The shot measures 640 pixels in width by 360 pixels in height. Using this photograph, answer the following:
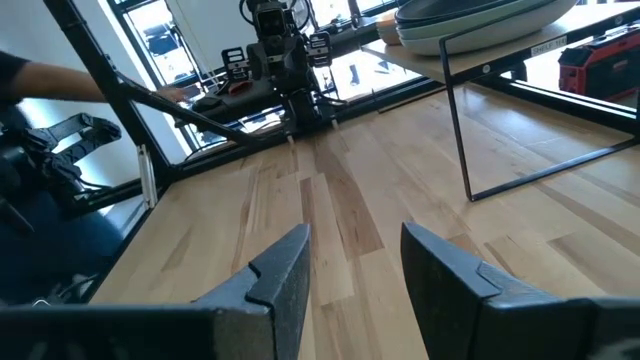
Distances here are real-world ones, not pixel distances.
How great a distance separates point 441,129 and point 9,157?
0.825 m

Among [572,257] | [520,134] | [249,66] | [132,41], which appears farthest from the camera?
[132,41]

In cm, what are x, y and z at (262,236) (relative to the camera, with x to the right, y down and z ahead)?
(-8.7, 7.7, 44.6)

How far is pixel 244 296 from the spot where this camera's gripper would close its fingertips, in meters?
0.055

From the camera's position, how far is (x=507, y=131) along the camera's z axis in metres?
0.477

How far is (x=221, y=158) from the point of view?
0.768 meters

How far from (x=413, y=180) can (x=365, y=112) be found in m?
0.346

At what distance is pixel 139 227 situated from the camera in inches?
24.02

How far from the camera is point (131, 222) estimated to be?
639 mm

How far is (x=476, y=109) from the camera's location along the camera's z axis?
1.897 feet

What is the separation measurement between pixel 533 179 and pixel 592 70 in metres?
2.313

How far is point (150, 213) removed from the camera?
25.64 inches

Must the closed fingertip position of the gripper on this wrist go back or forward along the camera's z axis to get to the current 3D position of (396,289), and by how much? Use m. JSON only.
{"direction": "forward", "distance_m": 0.189}

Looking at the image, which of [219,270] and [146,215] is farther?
[146,215]

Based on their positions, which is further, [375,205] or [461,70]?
[375,205]

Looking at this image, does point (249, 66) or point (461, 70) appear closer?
point (461, 70)

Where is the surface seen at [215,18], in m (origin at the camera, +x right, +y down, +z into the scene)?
(-1.034, -1.518, 3.015)

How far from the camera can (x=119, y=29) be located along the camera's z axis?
2958 millimetres

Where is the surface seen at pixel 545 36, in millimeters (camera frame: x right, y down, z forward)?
(220, -145, 322)

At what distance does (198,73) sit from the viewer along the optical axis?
3227 mm

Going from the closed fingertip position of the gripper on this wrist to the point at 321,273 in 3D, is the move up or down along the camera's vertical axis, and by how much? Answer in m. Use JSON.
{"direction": "down", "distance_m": 0.081}

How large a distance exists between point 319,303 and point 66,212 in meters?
0.751

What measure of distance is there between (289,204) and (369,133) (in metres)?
0.239

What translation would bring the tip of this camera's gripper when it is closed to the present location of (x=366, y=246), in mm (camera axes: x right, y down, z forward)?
(35, 55, 253)

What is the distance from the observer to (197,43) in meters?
3.106

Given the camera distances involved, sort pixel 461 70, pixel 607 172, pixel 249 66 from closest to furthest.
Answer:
pixel 461 70 < pixel 607 172 < pixel 249 66

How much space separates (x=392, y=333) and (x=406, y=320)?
0.016 metres
